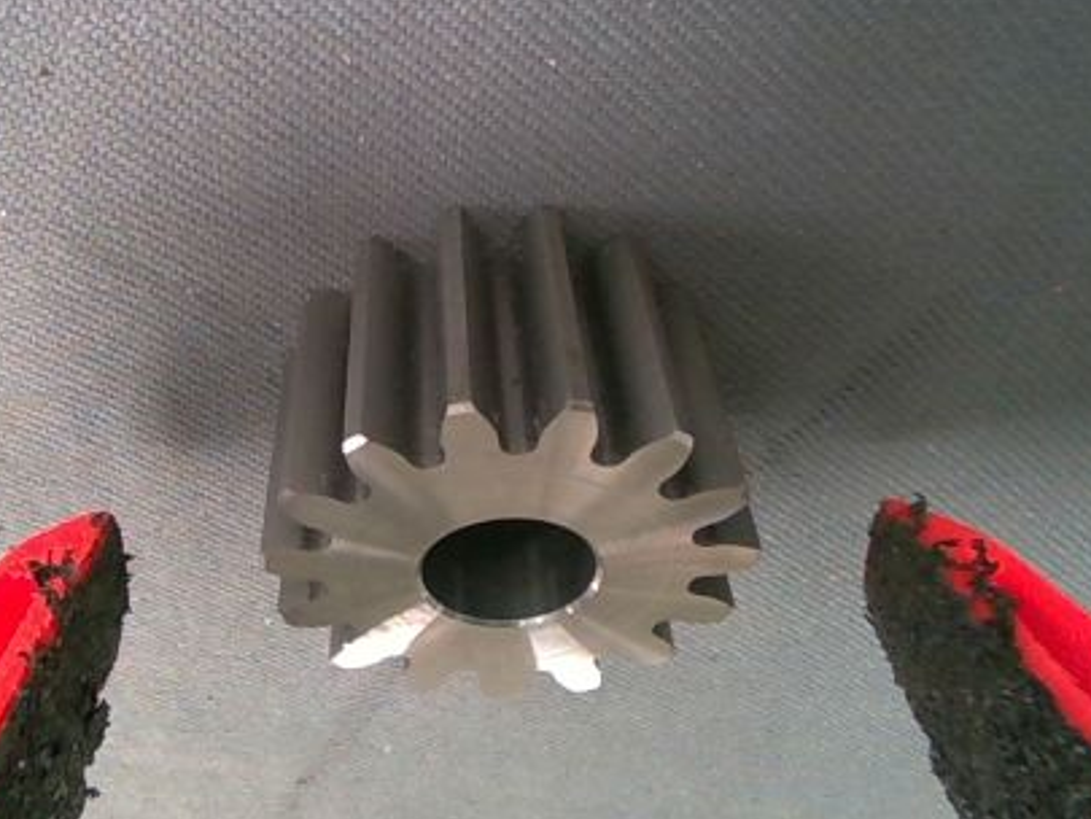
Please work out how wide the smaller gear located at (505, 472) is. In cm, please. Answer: 3.7cm
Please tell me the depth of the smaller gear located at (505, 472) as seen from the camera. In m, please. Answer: 0.079m
